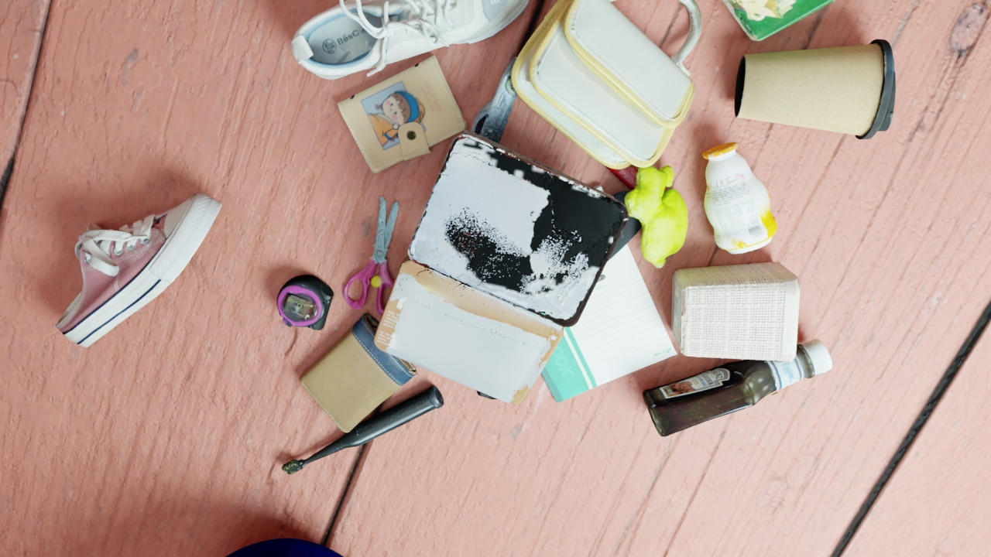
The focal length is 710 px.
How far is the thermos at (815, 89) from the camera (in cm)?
68.5
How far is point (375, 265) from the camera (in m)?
0.776
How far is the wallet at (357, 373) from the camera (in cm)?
80.7
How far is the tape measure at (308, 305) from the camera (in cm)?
78.6
